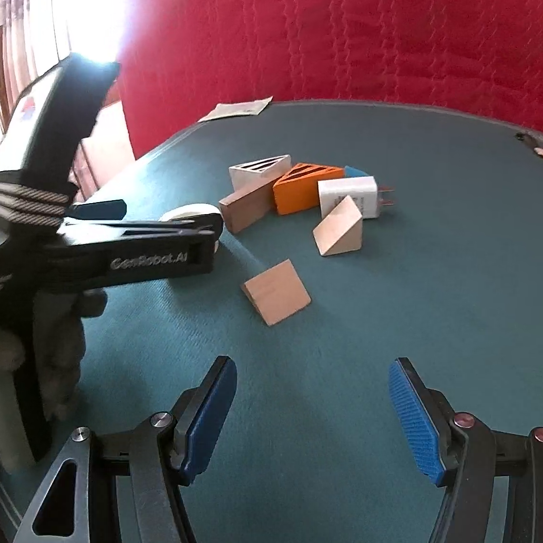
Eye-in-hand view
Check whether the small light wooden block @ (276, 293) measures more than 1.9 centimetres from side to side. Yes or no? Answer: Yes.
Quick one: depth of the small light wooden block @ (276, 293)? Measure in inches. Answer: 6.5
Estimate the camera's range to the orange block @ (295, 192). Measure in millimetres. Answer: 226
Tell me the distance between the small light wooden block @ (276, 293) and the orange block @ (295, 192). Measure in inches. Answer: 3.9
